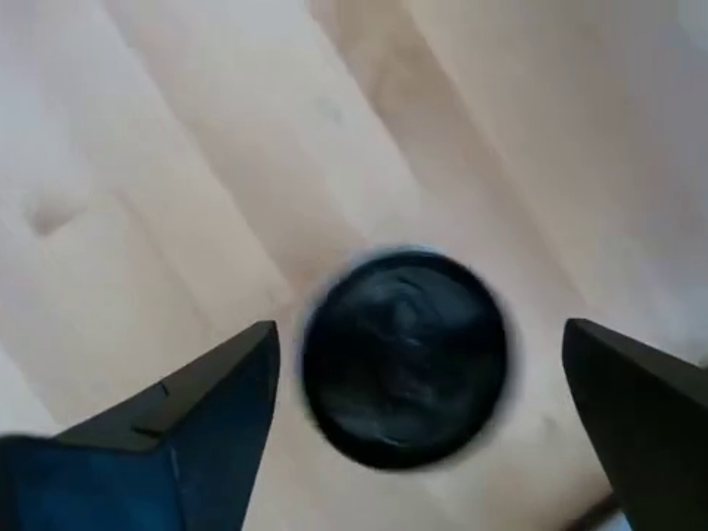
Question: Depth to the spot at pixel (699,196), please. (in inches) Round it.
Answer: around 11 in

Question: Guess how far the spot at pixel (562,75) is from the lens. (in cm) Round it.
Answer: around 27 cm

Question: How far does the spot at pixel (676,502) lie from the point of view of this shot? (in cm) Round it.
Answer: around 7 cm

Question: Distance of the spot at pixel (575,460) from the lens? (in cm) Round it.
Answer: around 27 cm

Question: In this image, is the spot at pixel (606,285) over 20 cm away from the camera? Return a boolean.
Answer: true

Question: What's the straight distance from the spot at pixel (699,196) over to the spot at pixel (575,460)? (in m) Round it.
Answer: around 0.17 m

